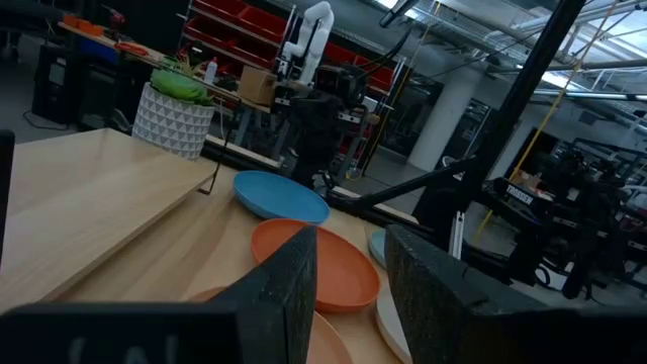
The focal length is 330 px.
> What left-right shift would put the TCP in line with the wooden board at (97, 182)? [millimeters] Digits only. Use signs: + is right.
-282
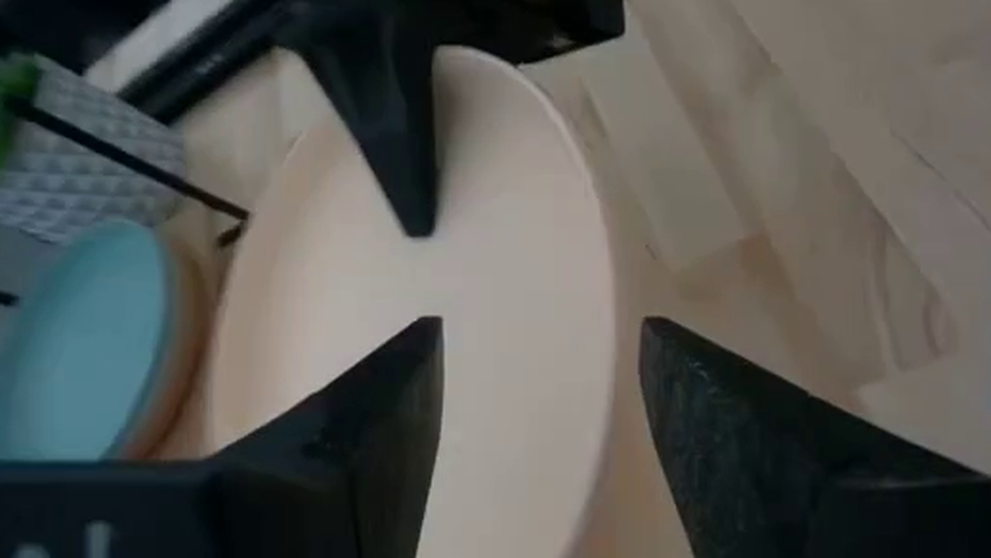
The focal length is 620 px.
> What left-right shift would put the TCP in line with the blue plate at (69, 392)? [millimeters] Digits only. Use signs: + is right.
-307
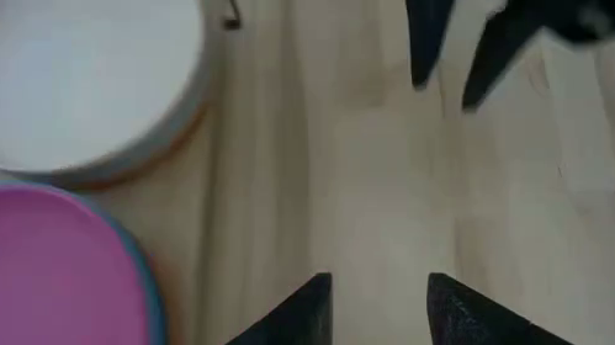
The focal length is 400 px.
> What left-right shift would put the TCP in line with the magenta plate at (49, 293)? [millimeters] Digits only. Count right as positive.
-175
